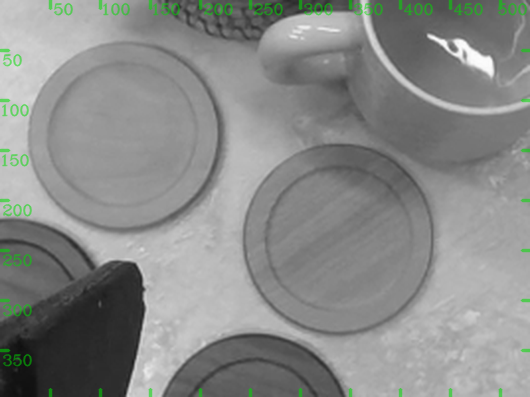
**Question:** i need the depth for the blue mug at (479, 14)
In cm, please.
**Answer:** Around 36.5 centimeters.

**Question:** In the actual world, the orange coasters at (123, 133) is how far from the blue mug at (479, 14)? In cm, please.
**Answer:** Around 18.0 centimeters.

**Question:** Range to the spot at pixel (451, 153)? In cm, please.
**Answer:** Around 34.5 centimeters.

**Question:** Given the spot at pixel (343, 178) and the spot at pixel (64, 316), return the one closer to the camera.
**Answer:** The spot at pixel (64, 316).

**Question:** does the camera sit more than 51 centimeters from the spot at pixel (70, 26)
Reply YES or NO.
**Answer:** NO.

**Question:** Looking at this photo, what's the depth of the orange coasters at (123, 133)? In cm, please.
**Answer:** Around 38.3 centimeters.

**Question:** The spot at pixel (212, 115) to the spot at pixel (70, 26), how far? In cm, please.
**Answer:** Around 8.4 centimeters.

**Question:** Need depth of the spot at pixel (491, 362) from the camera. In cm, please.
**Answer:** Around 36.3 centimeters.

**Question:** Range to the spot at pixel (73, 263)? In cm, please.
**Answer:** Around 37.9 centimeters.

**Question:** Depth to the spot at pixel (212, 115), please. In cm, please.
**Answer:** Around 38.0 centimeters.

